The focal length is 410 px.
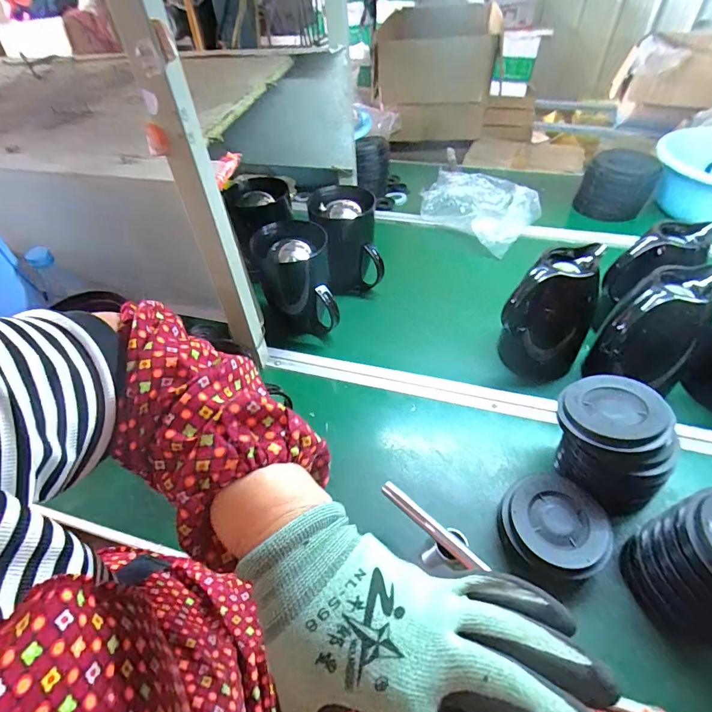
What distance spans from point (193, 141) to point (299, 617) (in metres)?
0.488

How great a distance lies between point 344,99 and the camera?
2.945ft

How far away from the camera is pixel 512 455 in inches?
23.84

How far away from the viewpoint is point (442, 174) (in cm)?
107.7

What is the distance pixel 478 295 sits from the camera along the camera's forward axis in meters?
0.970

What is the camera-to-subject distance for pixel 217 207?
21.71 inches

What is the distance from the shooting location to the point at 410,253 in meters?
0.983

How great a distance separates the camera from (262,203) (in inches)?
32.04

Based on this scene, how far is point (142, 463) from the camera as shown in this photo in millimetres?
282

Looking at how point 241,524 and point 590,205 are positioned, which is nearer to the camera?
point 241,524

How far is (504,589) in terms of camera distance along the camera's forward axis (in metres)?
0.220

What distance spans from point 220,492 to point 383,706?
0.427 ft

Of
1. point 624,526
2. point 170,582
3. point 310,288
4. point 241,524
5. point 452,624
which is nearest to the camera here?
point 452,624

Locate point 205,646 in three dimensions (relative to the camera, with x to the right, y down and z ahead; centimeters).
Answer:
(-12.2, 23.4, 33.3)

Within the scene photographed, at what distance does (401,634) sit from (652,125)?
2.912 metres

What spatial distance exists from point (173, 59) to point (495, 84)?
5.925ft

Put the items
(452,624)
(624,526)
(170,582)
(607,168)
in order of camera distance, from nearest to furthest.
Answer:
1. (452,624)
2. (170,582)
3. (624,526)
4. (607,168)

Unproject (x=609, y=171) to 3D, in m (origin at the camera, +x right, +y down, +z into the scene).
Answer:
(0.624, -0.454, 1.015)

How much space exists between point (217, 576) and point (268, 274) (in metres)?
0.471

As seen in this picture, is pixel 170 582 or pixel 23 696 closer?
pixel 23 696

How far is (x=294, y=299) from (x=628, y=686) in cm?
67.7

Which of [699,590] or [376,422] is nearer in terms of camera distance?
[699,590]

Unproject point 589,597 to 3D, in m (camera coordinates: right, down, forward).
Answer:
(0.270, 0.279, 0.477)
